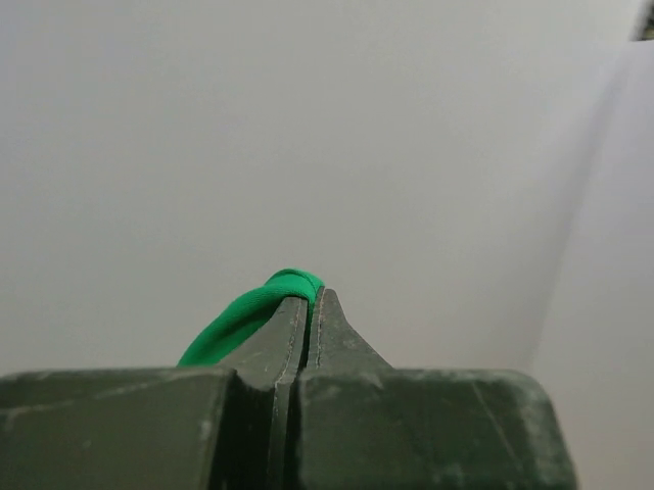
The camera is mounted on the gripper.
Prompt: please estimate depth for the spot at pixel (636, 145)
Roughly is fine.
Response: About 67 centimetres.

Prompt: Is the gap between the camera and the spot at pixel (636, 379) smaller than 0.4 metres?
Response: Nope.

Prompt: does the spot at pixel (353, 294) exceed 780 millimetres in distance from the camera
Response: Nope.

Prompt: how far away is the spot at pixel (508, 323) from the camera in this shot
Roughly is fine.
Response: About 83 centimetres.

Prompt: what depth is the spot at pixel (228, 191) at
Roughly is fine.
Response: About 46 centimetres.

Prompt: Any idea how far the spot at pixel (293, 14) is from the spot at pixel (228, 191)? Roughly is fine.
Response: About 20 centimetres.

